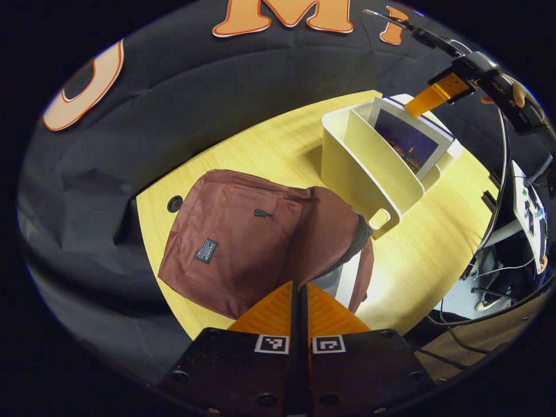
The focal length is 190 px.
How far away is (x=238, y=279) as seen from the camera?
0.976ft

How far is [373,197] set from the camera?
280 mm

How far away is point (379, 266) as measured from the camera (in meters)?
0.32

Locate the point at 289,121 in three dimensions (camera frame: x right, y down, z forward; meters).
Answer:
(0.030, -0.307, 0.517)

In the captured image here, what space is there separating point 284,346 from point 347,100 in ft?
2.52

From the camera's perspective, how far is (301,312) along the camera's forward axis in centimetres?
10.0

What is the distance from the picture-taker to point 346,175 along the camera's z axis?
32.6 centimetres

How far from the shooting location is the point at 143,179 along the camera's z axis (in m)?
0.43

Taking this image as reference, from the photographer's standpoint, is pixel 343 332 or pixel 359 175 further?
pixel 359 175

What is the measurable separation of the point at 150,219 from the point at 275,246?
1.196 ft

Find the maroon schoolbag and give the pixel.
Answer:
(248, 237)

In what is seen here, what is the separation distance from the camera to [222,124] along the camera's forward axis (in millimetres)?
441

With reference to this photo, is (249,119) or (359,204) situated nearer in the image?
(359,204)

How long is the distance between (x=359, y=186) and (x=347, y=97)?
1.727 ft

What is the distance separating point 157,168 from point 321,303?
0.53 metres

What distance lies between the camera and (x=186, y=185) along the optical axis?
45.7 cm

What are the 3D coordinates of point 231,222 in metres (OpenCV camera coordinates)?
(-0.087, 0.029, 0.335)

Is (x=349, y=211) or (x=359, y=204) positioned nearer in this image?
(x=349, y=211)
